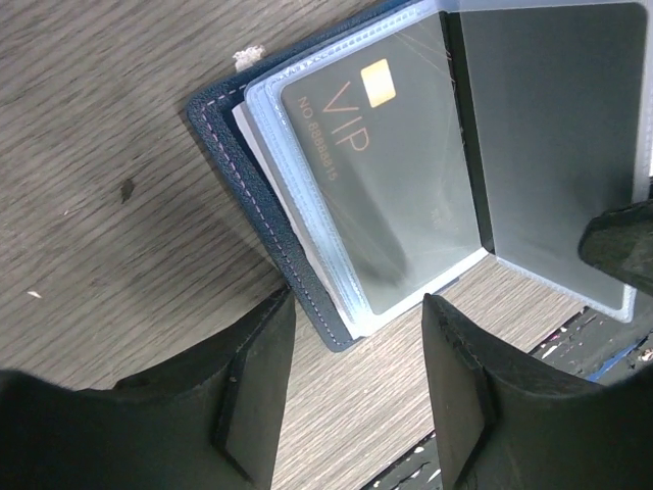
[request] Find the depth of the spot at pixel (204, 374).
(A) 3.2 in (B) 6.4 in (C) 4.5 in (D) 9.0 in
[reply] (A)
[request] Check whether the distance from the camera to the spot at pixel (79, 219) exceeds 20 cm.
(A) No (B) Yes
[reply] (A)
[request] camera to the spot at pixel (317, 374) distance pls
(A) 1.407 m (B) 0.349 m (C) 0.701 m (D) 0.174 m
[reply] (D)
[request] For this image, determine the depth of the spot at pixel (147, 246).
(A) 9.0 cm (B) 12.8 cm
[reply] (B)
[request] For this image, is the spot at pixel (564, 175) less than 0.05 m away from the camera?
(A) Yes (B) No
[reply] (B)
